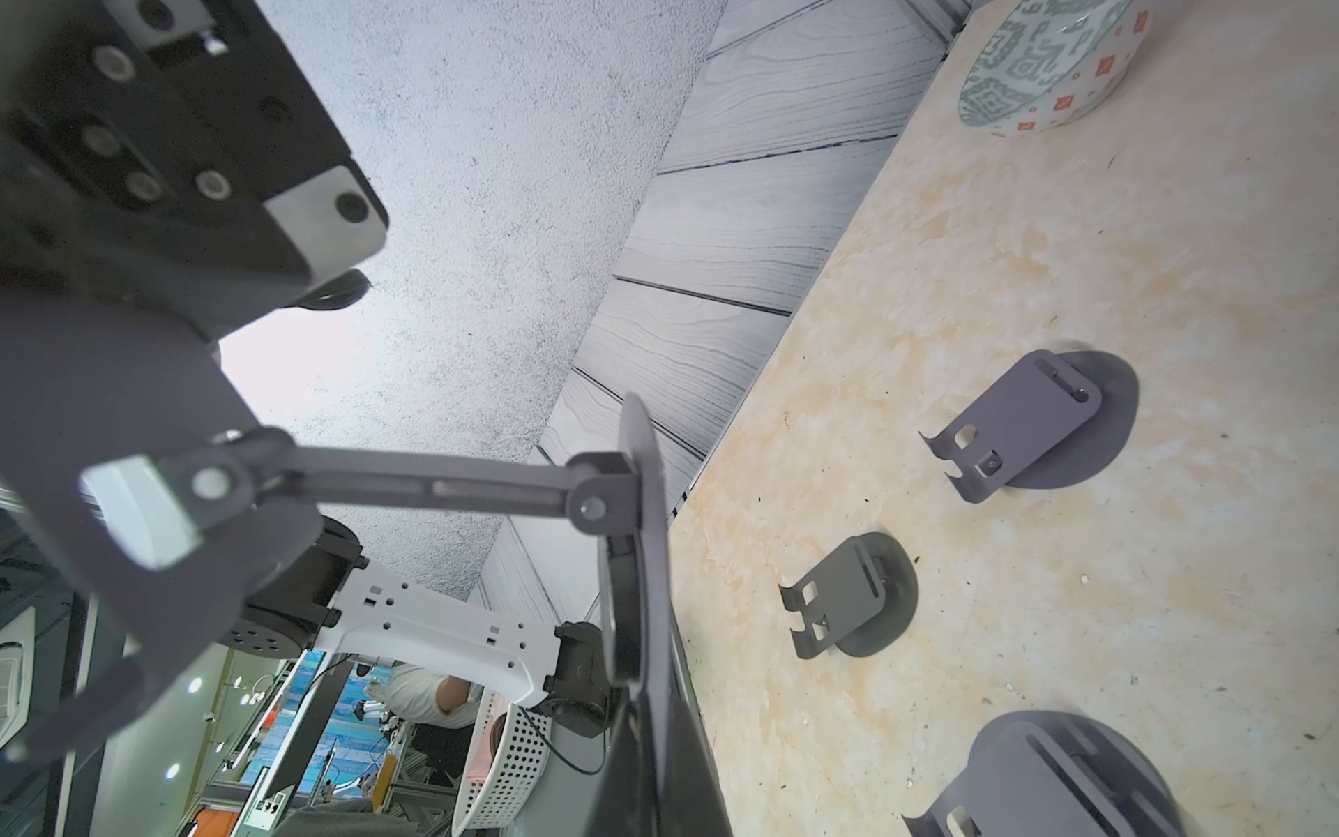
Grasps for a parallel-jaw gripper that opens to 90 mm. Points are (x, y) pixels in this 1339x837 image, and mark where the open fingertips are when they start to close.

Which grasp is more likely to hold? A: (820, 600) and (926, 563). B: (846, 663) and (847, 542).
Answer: B

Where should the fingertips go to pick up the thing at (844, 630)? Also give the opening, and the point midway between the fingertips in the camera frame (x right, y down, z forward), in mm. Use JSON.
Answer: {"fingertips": [[810, 560], [828, 684]], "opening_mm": 88, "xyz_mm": [121, 122, 356]}

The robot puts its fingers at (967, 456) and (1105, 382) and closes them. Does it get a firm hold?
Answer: No

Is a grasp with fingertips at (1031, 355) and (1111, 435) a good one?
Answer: Yes

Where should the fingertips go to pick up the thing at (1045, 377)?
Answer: [[982, 384], [1069, 492]]

